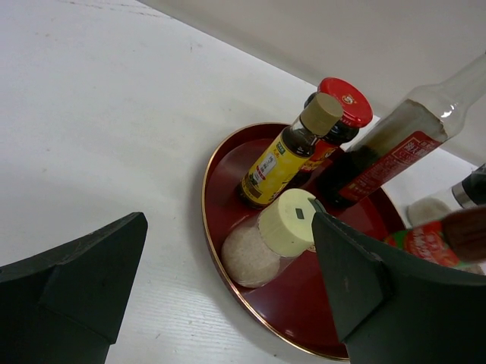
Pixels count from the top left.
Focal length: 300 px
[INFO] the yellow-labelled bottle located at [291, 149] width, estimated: 3.5cm.
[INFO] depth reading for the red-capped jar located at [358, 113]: 29.7cm.
